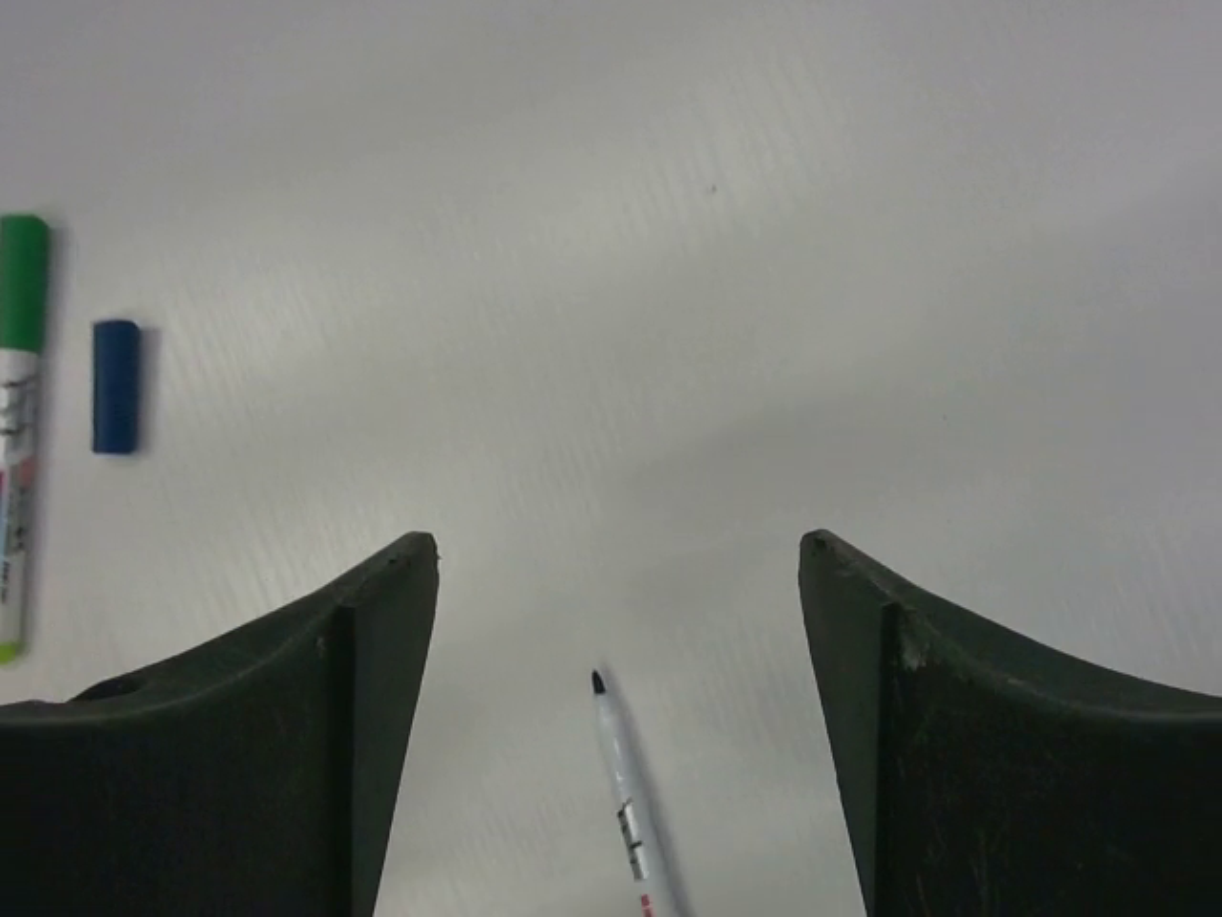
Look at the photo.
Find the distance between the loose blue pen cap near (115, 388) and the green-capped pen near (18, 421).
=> around 1.4 inches
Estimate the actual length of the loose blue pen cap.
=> around 1.6 inches
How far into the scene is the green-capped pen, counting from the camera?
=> around 9.1 inches
